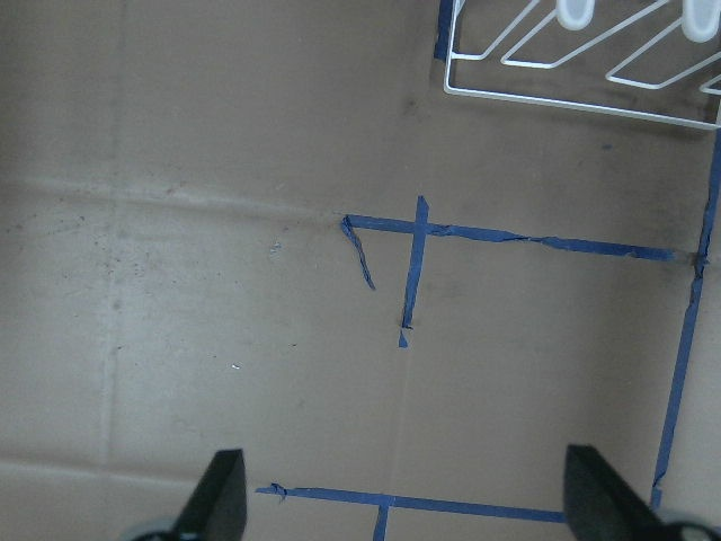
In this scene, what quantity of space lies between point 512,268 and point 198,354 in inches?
10.83

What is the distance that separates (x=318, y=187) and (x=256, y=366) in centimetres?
16.1

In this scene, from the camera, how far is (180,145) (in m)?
0.426

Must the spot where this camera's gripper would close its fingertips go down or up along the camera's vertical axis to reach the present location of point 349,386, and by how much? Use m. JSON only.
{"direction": "down", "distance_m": 0.042}

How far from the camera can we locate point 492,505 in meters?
0.465

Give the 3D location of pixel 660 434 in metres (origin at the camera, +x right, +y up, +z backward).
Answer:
(0.262, -0.144, -0.459)

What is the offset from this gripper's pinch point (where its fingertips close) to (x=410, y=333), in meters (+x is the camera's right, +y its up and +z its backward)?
(0.029, 0.004, -0.286)

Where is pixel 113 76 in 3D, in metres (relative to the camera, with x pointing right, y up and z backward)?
(-0.200, 0.156, -0.419)

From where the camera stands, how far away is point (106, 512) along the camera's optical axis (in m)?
0.463

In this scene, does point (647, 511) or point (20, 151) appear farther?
point (20, 151)

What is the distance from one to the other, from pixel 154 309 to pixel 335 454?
0.199 metres

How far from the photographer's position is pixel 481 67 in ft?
1.379

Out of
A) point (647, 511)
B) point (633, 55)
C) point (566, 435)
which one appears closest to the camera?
point (647, 511)

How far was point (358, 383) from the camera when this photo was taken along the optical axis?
451 mm

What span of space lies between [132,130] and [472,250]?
29.5 centimetres

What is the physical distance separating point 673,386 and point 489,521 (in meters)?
0.200

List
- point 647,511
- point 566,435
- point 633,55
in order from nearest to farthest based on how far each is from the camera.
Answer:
point 647,511, point 633,55, point 566,435

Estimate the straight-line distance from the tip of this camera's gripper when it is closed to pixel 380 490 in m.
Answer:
0.332

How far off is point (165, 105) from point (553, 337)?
375 millimetres

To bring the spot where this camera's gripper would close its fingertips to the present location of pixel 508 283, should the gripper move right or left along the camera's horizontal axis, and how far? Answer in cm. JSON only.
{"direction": "right", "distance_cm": 11.1}

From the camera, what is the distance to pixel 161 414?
1.484 ft

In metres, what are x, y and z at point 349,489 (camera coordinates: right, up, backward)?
(-0.012, -0.193, -0.462)

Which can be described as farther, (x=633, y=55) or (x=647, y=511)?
(x=633, y=55)

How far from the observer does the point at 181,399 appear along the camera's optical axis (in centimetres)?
45.1

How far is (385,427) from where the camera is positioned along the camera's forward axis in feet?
1.495

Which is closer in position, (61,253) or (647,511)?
(647,511)

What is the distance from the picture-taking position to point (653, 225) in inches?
17.23
